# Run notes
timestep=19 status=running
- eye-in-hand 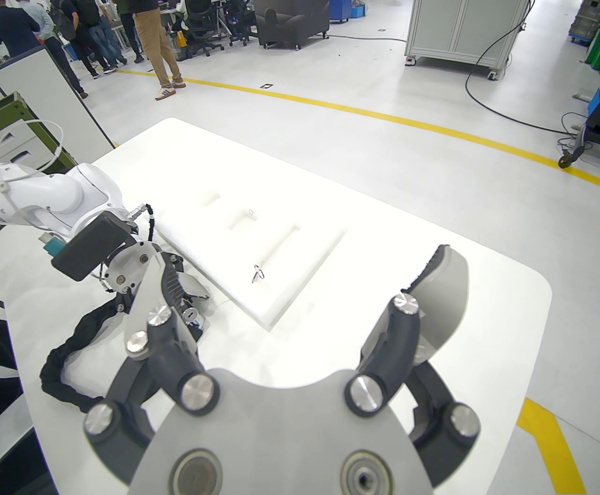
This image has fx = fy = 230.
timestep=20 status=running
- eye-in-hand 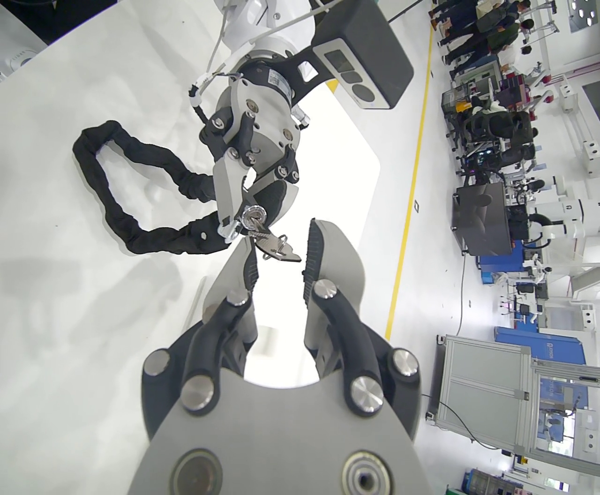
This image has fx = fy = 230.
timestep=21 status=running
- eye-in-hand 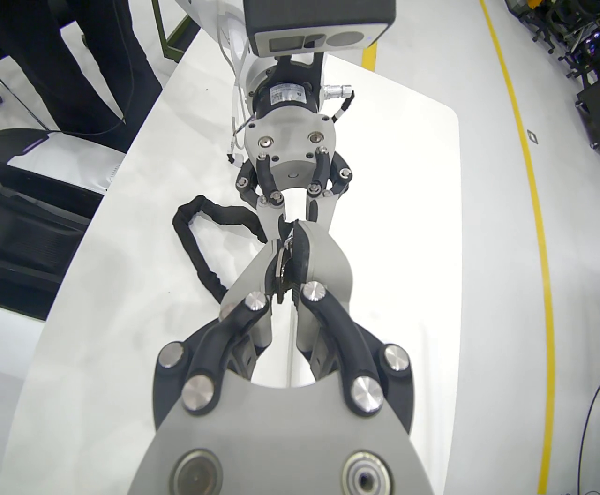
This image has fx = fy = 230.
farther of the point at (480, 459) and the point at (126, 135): the point at (480, 459)
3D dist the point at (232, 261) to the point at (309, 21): 0.28 m
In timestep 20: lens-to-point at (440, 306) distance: 2.76 m
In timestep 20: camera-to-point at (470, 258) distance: 4.00 m
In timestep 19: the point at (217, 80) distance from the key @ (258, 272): 3.46 m
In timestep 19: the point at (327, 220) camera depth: 0.36 m
